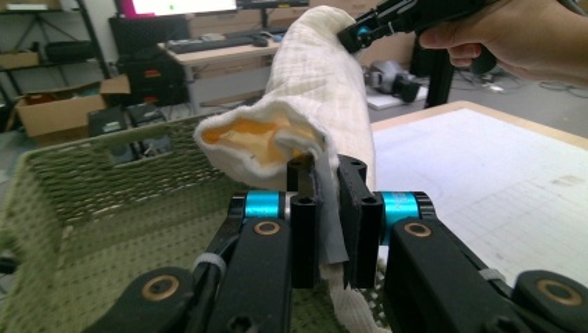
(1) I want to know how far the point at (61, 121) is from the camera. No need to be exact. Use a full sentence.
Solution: Measured from the camera, the point at (61, 121) is 211 centimetres away.
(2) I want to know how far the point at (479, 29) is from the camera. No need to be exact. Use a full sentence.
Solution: Measured from the camera, the point at (479, 29) is 24 centimetres away.
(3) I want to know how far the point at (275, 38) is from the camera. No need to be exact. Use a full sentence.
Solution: Measured from the camera, the point at (275, 38) is 169 centimetres away.
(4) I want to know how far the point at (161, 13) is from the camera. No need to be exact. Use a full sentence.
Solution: Measured from the camera, the point at (161, 13) is 151 centimetres away.
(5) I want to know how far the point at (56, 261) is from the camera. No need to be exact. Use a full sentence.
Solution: Measured from the camera, the point at (56, 261) is 35 centimetres away.
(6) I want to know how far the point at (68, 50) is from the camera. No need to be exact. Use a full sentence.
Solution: Measured from the camera, the point at (68, 50) is 237 centimetres away.
